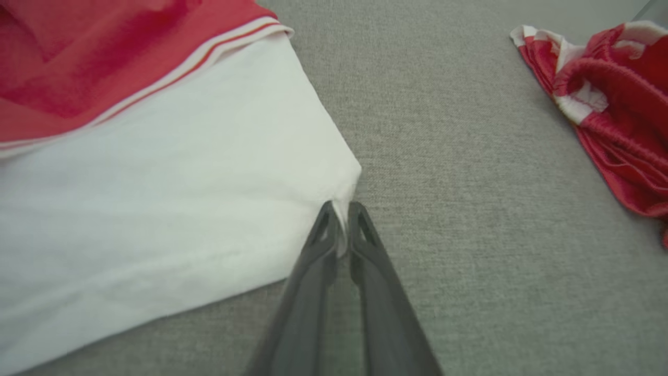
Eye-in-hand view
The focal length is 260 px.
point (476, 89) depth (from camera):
6.0 inches
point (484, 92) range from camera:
6.0 inches
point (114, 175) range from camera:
3.7 inches
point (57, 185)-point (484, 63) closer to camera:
point (57, 185)
